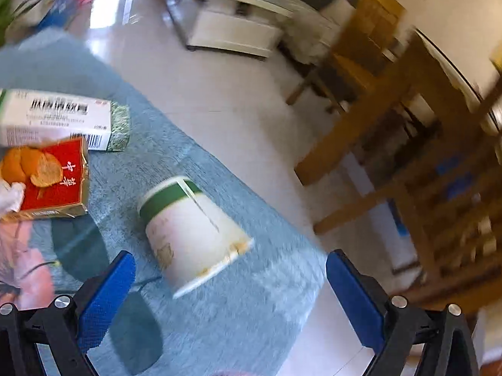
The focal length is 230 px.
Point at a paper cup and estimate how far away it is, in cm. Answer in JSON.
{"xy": [194, 240], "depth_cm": 14.9}
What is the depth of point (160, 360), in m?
0.140
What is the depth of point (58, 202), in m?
0.153
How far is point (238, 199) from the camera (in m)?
0.244
